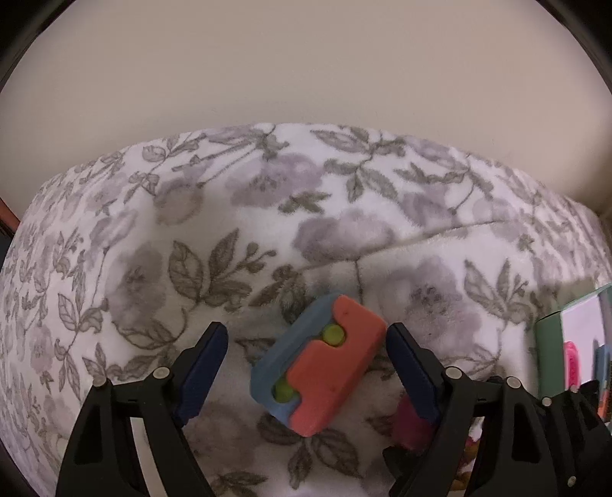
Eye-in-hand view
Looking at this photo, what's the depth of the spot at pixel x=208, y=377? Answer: Roughly 0.087 m.
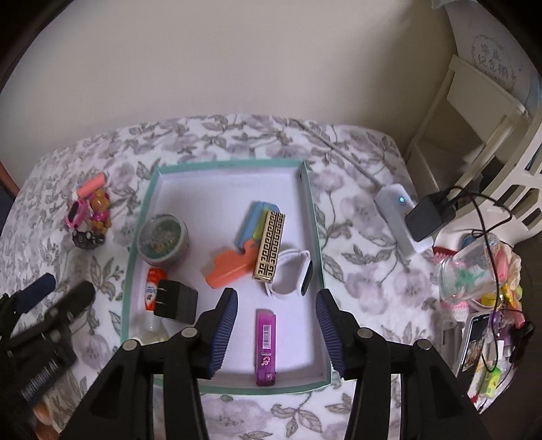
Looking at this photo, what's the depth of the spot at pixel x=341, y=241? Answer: Roughly 0.273 m.
